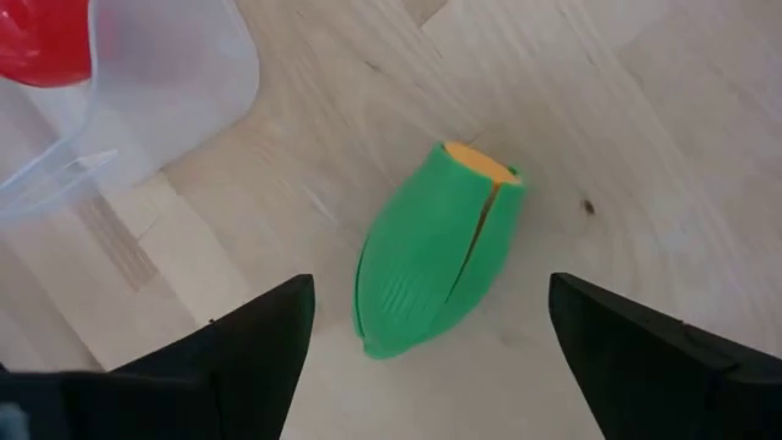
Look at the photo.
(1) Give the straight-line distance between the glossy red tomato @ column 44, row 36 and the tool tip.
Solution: Approximately 16.7 cm.
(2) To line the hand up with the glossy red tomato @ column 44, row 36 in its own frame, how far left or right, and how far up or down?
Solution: 13.9 cm left, 6.9 cm up.
